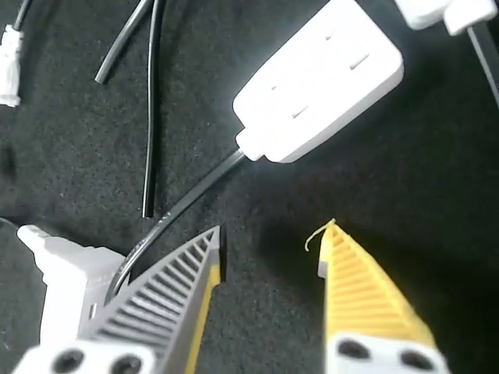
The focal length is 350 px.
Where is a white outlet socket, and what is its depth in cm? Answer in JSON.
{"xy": [320, 86], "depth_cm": 12.3}
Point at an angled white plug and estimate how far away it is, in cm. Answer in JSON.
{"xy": [63, 264], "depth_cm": 18.0}
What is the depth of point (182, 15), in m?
0.174
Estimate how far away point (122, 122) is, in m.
0.196
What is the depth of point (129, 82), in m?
0.193
